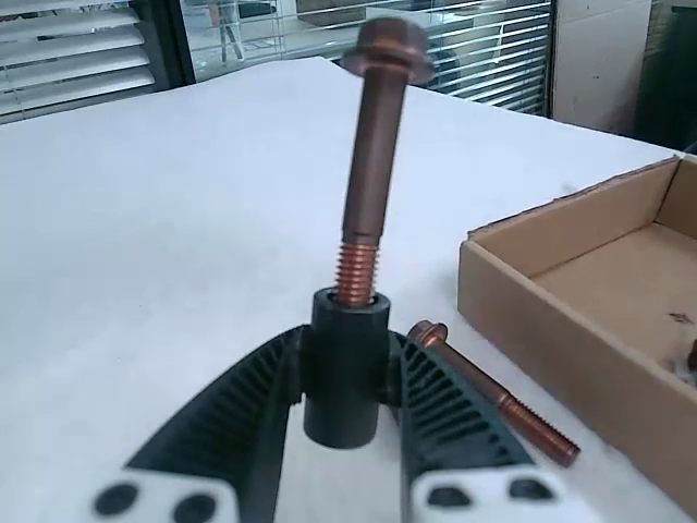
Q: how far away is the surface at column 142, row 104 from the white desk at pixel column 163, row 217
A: Approx. 25 cm.
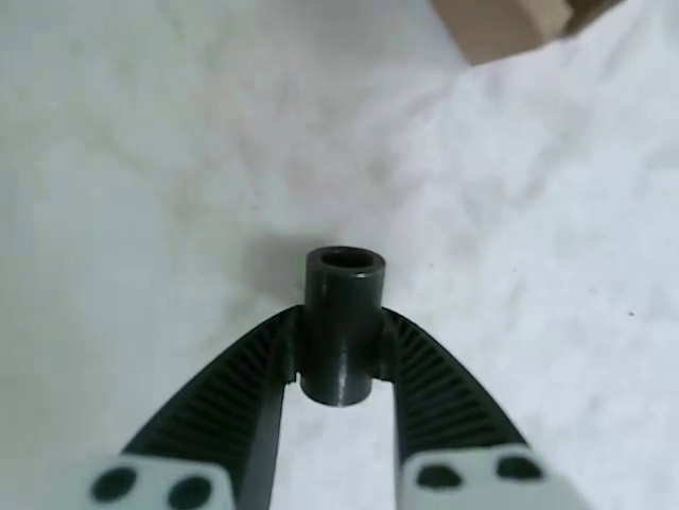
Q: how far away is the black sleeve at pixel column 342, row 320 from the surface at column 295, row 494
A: Approx. 7 cm.
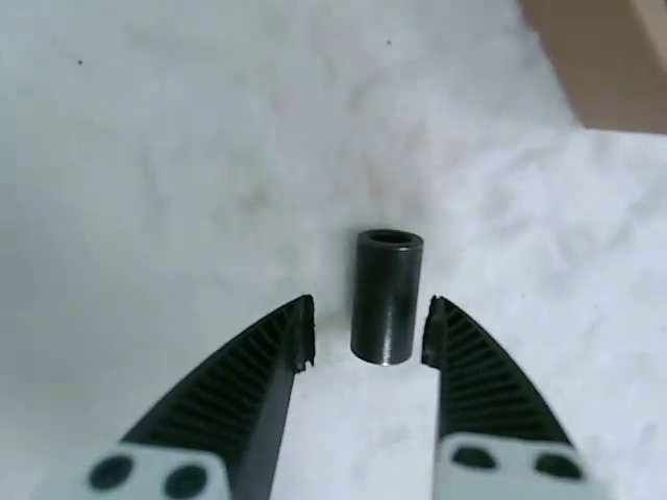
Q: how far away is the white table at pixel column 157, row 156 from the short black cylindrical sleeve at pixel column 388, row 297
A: Approx. 7 cm.
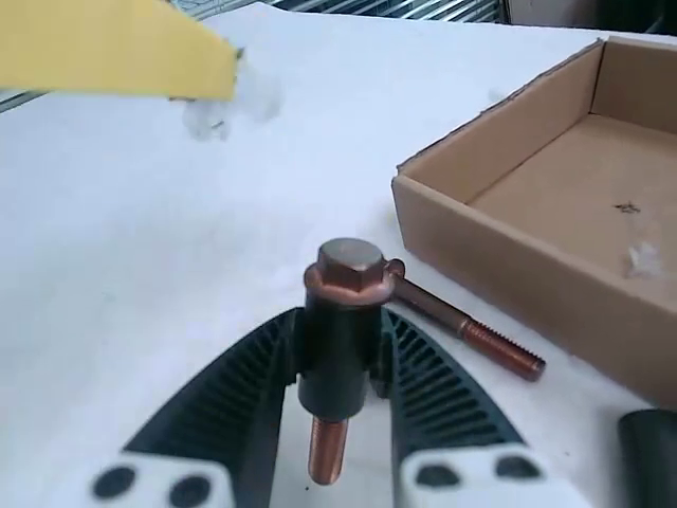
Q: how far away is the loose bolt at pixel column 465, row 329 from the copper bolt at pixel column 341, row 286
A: Approx. 7 cm.
